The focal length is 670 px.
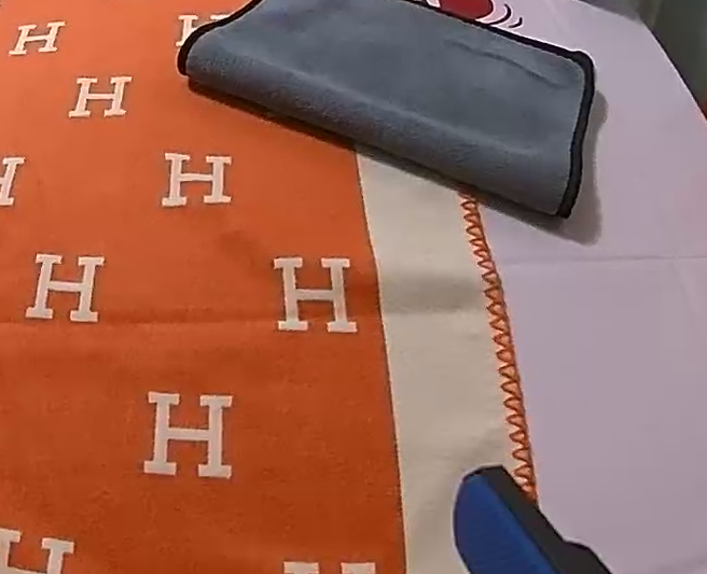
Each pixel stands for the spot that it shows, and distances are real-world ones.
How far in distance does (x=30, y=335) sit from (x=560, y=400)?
31.1 cm

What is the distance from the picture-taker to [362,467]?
1.092ft

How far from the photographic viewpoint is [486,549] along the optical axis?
0.108m

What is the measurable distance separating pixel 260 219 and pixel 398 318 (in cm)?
10.8

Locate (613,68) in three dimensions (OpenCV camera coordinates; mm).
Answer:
(250, -193, 555)

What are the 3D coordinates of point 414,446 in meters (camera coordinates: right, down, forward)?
(0.034, 0.083, 0.343)

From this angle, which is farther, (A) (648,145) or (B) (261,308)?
(A) (648,145)

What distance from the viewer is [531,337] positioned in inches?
15.27

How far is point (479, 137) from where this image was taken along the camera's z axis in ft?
1.463

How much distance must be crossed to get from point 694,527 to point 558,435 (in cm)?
10.6

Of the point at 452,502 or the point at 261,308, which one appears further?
the point at 261,308

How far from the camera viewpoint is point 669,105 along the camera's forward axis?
53.7cm

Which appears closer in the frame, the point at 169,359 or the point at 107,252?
the point at 169,359

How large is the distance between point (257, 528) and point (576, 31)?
522mm

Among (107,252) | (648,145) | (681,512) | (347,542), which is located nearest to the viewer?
(347,542)

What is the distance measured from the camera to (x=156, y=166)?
43.1cm

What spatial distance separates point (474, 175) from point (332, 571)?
26.4 centimetres

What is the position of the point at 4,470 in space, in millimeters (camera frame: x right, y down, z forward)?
(-180, 100, 305)

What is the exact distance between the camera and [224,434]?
33.4 cm

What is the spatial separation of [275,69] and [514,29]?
25.0 cm

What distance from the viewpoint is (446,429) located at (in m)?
0.350

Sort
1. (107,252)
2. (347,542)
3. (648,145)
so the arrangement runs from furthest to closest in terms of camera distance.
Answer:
(648,145)
(107,252)
(347,542)

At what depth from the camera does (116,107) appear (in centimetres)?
46.1
